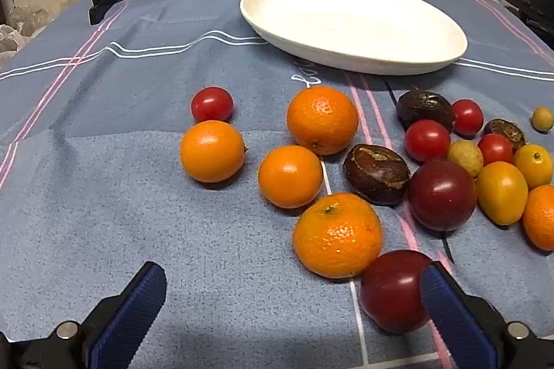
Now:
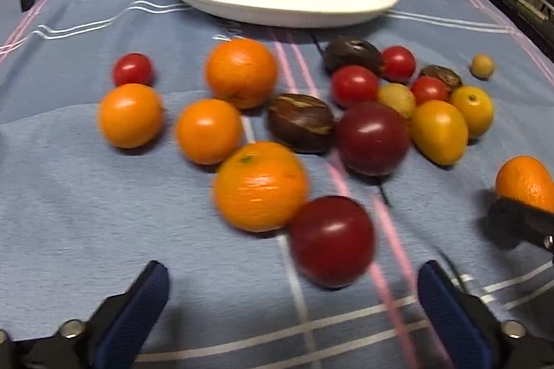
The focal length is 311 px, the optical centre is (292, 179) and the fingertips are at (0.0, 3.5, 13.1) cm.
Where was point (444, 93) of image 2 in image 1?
[509, 151]
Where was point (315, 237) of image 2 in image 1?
[385, 287]
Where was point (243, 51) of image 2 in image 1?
[325, 100]
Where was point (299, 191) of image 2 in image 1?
[376, 244]
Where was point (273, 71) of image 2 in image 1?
[353, 122]
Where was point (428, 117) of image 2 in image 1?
[494, 178]
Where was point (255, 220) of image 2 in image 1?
[332, 268]
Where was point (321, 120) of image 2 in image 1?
[397, 174]
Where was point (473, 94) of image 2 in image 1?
[537, 152]
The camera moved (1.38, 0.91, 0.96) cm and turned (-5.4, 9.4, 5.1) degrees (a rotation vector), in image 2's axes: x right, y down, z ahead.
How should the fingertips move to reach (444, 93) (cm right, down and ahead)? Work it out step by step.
Match in image 1: (509, 151)
Lens distortion: too large to triangulate
Estimated depth: about 19.5 cm
Right of the camera: about 10.7 cm
Down from the camera: about -6.1 cm
Offset = (right, down, depth) - fingertips = (10.7, -6.1, 19.5) - (0.0, 3.5, 13.1) = (10.7, -9.6, 6.4) cm
Between the fingers? no
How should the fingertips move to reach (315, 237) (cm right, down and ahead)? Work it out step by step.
Match in image 1: (385, 287)
Lens distortion: too large to triangulate
Estimated depth: about 11.6 cm
Right of the camera = (x - centre x) * depth / focal length = (315 - 292) * 11.6 / 311 = 0.9 cm
Down from the camera = (y - centre y) * depth / focal length = (237 - 179) * 11.6 / 311 = 2.2 cm
Offset = (right, down, depth) - fingertips = (0.9, 2.2, 11.6) - (0.0, 3.5, 13.1) = (0.9, -1.3, -1.5) cm
Between the fingers? maybe
